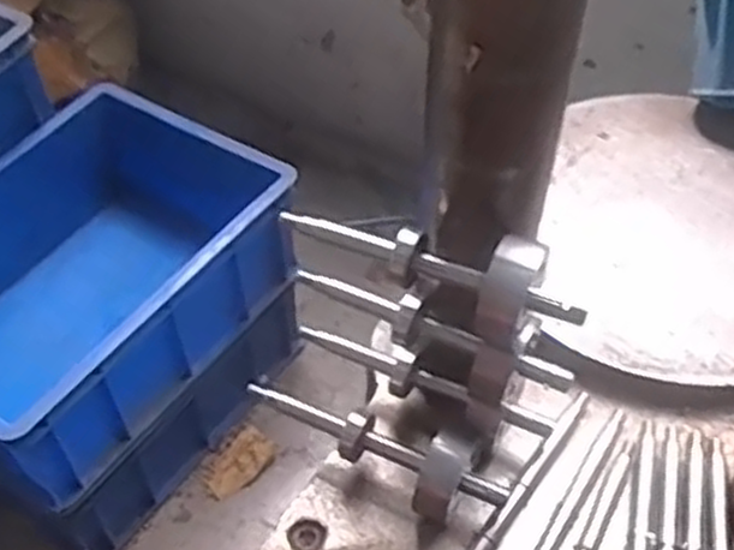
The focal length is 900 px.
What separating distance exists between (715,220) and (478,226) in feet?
0.820

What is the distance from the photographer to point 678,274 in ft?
1.977

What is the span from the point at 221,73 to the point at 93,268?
17.99 inches

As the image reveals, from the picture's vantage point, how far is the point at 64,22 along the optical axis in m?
1.234

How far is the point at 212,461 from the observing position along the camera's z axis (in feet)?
3.337

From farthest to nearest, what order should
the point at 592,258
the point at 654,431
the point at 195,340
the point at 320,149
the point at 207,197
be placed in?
the point at 320,149 → the point at 207,197 → the point at 195,340 → the point at 592,258 → the point at 654,431

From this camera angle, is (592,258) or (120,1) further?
(120,1)

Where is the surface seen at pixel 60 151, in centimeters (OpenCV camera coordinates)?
(-34.9, -13.8, 101.0)

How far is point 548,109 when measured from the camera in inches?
16.46

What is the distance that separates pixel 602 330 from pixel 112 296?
2.249 feet

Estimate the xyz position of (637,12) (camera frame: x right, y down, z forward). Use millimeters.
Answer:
(285, -276, 1009)

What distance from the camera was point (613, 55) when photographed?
105.4cm

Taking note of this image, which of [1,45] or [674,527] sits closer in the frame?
[674,527]

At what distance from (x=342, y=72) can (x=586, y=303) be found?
2.860ft

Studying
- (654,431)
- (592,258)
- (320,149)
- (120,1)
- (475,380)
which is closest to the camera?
(475,380)

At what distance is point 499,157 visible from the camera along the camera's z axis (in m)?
0.433

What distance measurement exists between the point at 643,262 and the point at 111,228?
2.241ft

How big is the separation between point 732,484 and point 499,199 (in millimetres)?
220

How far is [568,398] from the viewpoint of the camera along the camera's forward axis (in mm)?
552

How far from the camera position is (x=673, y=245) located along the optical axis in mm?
619

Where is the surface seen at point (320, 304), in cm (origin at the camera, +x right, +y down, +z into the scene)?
(-6.5, 4.2, 120.3)

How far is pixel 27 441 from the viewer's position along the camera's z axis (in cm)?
74.1

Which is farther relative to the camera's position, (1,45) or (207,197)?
(207,197)
